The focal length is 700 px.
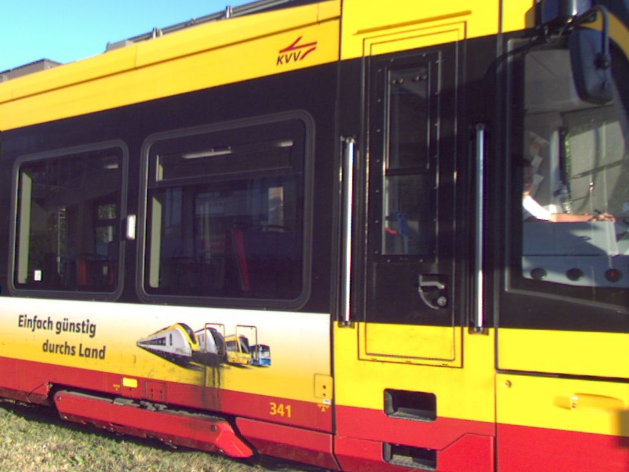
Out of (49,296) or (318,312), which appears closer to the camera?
(318,312)

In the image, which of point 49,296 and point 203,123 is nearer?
point 203,123

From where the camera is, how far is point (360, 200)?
172 inches

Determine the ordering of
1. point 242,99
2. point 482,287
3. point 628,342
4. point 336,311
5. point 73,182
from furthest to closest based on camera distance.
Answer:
point 73,182, point 242,99, point 336,311, point 482,287, point 628,342

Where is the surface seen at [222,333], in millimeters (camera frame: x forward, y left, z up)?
(4731, 627, -647)

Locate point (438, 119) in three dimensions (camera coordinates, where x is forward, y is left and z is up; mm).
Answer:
(4251, -694, 652)

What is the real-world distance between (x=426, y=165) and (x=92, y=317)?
2896mm

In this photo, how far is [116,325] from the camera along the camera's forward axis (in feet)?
17.4

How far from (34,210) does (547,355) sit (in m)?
4.70

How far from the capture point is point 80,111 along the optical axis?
5.64 meters

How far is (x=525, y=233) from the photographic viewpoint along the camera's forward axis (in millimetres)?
4059

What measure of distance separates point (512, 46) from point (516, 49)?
7cm

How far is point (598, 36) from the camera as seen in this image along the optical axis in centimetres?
373

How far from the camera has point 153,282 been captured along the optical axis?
515cm

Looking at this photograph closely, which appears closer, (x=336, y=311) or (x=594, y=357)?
(x=594, y=357)

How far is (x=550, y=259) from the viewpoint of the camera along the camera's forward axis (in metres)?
4.05

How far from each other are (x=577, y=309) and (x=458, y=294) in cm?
58

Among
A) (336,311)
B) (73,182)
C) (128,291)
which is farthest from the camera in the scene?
(73,182)

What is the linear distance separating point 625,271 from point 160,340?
9.55ft

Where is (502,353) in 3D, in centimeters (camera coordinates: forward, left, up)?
(394, -97, -61)

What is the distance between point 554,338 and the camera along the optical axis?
3.88 metres

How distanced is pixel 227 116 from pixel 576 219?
2.29 m

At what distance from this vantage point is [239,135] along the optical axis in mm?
4806
